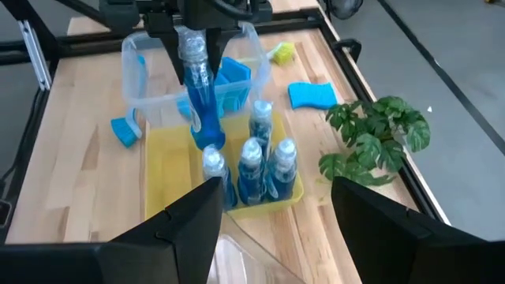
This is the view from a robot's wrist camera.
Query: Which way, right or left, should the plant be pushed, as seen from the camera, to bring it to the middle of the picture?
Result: left
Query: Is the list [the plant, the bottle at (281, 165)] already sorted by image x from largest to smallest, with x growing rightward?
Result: yes
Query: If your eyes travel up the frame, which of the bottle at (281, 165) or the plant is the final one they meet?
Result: the plant
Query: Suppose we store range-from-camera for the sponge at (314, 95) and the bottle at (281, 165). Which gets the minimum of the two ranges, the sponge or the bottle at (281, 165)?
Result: the bottle
